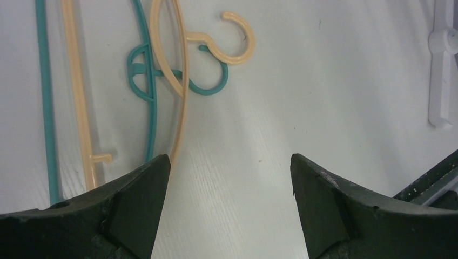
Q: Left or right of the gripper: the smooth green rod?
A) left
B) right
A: A) left
